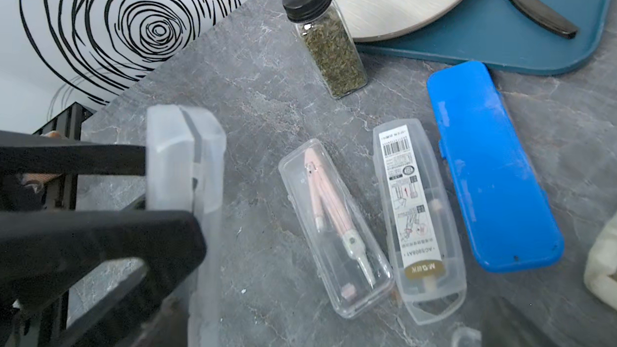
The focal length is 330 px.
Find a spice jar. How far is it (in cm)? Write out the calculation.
Pixel: (309, 5)
Edges: (305, 45), (346, 26)
Span in pixels = √((346 − 305)² + (45 − 26)²) = 45 px
Physical span ≈ 3.9 cm
Distance = focal length × physical span ÷ span in pixels = 330 × 3.9 ÷ 45 = 28.6 cm
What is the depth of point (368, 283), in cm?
23.1
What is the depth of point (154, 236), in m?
0.085
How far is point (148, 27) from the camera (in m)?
0.566
